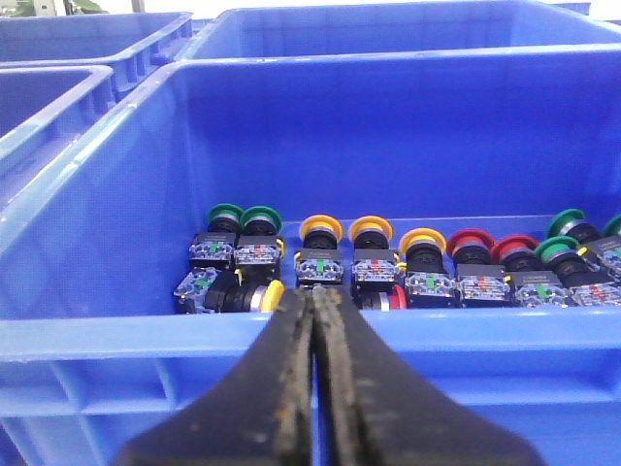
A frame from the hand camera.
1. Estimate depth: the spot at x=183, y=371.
140 millimeters from the camera.
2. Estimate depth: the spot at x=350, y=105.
403 millimeters from the camera.
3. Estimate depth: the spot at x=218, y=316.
137 millimeters from the camera.
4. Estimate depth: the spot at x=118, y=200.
269 millimeters from the camera.
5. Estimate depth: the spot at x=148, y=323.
136 millimeters from the camera.
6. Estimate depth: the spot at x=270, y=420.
62 millimeters from the camera.
